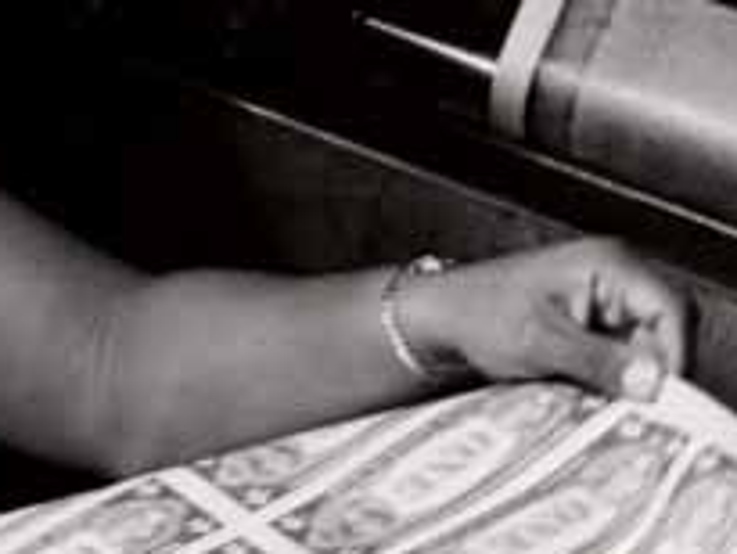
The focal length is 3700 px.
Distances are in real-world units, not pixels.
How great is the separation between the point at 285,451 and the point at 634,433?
155 mm

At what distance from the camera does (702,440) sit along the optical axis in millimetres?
1594

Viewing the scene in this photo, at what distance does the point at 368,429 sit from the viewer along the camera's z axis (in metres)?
1.66

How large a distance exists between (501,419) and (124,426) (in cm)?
28

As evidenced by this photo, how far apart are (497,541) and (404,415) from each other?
0.11 meters

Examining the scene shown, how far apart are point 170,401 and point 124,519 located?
0.27 m

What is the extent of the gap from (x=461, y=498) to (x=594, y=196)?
0.22 m

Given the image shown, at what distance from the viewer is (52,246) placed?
1855mm

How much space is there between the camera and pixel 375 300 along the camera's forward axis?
173cm

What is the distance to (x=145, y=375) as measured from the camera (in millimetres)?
1840

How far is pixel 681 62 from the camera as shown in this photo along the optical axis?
5.62ft

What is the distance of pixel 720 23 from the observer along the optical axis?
172 cm

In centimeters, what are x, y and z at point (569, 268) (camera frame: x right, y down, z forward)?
(9, 0, 164)

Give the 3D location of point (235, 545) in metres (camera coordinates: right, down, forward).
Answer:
(-0.06, 0.11, 1.57)

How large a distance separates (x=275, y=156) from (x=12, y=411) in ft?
0.61

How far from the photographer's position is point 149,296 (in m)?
1.85

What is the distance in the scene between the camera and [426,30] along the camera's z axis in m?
1.79

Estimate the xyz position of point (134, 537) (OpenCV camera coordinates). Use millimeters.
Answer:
(-99, 111, 1567)
